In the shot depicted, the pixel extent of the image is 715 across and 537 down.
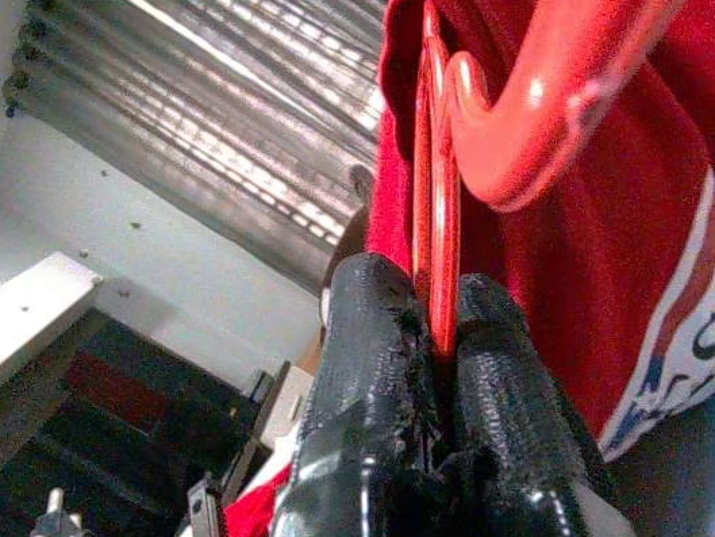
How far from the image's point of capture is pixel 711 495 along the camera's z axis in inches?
8.51

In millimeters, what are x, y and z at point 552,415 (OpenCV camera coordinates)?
(22, 17, 61)

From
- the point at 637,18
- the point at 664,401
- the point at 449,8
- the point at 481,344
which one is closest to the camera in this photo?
the point at 637,18

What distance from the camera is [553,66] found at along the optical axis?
0.149 feet

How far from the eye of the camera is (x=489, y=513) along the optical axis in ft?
0.18

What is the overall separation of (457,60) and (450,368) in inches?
1.64

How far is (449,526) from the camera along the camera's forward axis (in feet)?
0.19

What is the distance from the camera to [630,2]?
0.137 ft

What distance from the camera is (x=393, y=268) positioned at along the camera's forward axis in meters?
0.08

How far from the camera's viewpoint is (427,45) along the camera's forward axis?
3.80 inches

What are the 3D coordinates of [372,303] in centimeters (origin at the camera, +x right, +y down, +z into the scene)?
(0.2, 0.5, 7.2)

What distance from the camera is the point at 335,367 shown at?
6.5 cm

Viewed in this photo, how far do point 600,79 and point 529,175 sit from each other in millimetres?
11

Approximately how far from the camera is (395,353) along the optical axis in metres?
0.07

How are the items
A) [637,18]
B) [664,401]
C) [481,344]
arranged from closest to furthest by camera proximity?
[637,18] → [481,344] → [664,401]

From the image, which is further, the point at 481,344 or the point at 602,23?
the point at 481,344

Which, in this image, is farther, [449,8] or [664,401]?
[664,401]

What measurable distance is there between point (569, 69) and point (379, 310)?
0.124 feet

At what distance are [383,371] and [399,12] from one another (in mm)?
77

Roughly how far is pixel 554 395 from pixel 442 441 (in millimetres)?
15

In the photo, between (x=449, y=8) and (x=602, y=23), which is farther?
(x=449, y=8)

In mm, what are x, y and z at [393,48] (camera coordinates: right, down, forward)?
(8, -47, 112)
